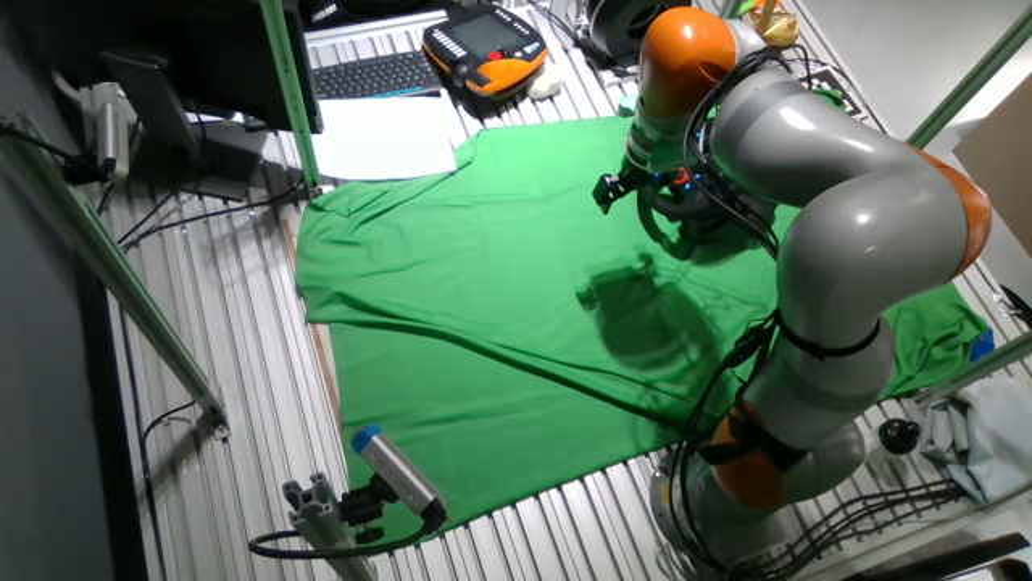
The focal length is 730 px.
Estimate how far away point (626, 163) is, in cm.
121.2
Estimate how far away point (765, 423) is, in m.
0.912
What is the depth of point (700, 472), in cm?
100.9
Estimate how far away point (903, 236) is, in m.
0.689
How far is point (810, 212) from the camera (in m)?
0.733
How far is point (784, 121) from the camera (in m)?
0.821
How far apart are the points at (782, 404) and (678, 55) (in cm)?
46.0
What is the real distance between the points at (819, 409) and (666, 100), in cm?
45.4
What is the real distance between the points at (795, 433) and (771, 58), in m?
0.482
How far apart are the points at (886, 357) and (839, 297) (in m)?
0.149
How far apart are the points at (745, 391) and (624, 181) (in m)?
0.440
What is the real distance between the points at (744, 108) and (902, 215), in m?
0.234
